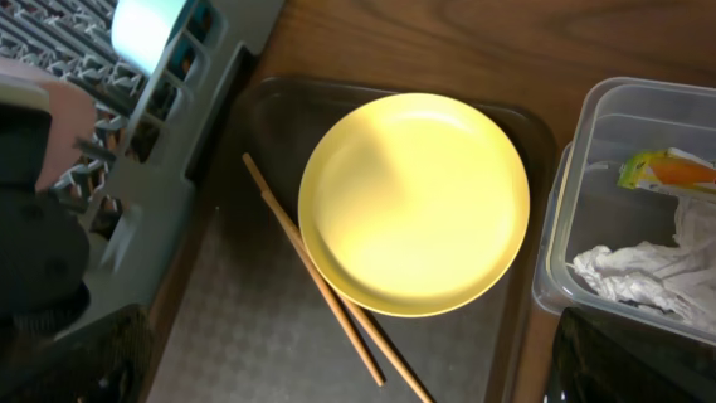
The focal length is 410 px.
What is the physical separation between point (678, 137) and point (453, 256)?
16.7 cm

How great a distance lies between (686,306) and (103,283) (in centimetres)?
42.1

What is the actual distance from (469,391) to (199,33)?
1.205ft

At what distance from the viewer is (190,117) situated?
36.5 centimetres

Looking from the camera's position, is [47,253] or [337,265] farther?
[337,265]

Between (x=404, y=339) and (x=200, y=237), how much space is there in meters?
0.209

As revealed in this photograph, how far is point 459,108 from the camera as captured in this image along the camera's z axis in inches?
13.63

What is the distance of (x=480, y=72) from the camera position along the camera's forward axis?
1.209 feet

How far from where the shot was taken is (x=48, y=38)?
0.487m

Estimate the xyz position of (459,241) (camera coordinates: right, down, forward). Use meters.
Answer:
(0.082, 0.032, 0.333)

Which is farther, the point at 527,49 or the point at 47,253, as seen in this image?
the point at 527,49

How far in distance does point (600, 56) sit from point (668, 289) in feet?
0.644

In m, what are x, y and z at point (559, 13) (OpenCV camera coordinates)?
(0.181, -0.169, 0.366)

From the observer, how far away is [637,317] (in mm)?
265

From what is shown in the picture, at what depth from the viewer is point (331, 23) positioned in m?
0.418

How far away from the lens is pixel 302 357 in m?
0.336

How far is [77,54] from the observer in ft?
1.546

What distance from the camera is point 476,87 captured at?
36.5 centimetres

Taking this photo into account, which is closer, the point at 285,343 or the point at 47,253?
the point at 47,253

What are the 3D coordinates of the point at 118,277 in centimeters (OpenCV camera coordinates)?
(-20.0, 6.4, 33.5)

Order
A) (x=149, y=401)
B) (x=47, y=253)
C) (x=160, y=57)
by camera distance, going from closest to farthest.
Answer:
(x=47, y=253) < (x=160, y=57) < (x=149, y=401)

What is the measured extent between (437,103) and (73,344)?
1.056 ft

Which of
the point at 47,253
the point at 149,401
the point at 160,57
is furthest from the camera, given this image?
the point at 149,401
